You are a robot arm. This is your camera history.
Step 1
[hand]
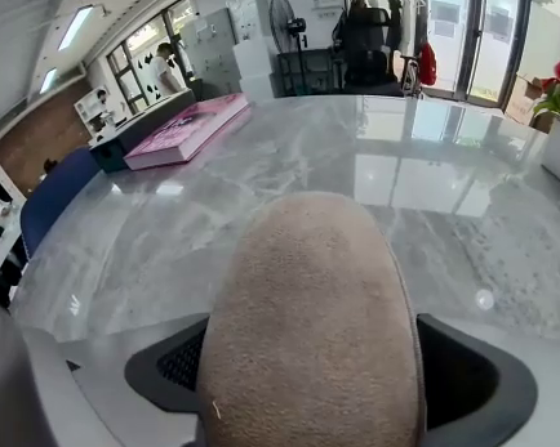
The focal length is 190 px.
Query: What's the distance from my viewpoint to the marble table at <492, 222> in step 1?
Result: Somewhere near 9.2 centimetres.
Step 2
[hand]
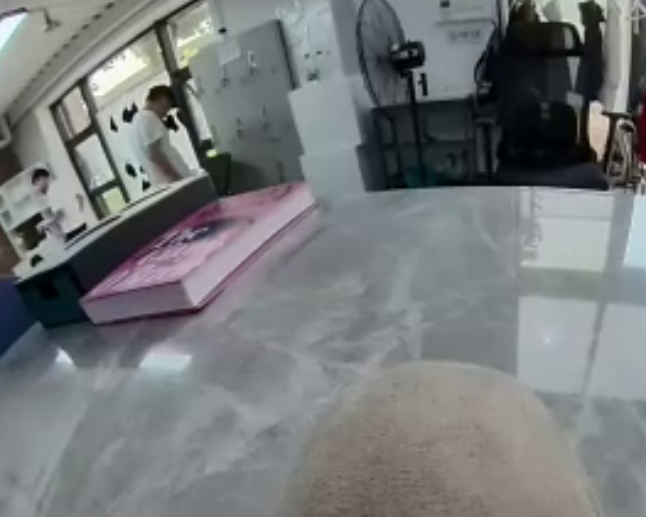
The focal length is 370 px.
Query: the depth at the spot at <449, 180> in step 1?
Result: Approximately 13.3 centimetres.
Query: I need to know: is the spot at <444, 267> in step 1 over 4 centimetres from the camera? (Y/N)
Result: Y.
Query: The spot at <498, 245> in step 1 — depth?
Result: About 8.1 centimetres.
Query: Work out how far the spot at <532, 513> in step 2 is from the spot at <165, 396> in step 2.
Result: Roughly 22.2 centimetres.
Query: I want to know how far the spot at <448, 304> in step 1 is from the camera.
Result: Its depth is about 8.0 centimetres.
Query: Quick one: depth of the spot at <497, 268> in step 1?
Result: It's 7.4 centimetres away.
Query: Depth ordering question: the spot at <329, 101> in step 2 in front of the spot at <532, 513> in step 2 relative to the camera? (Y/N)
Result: N.
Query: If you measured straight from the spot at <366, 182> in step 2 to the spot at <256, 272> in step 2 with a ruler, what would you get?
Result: Estimated: 266.5 centimetres.
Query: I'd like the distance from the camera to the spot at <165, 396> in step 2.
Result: It's about 22.1 centimetres away.
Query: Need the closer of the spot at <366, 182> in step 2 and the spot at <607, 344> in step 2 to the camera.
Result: That's the spot at <607, 344> in step 2.
